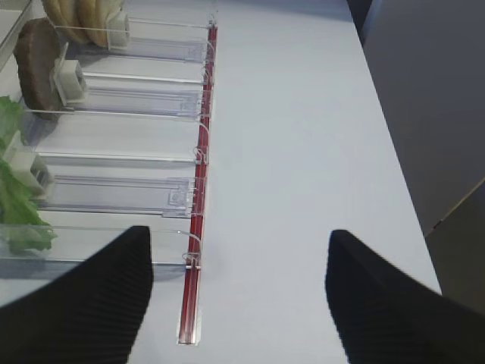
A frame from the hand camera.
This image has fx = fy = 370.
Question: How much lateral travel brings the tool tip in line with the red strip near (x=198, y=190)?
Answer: Left: 4 centimetres.

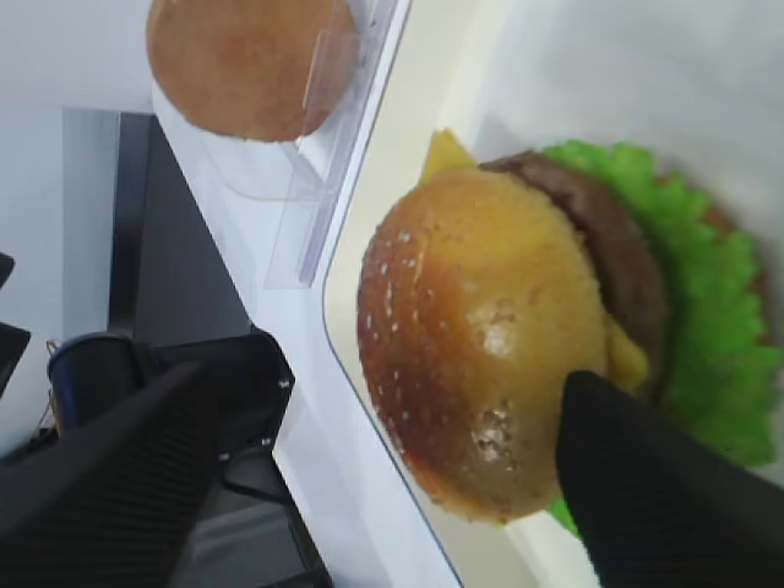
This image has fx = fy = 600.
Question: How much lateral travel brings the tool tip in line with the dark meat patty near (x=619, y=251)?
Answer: Right: 5 centimetres.

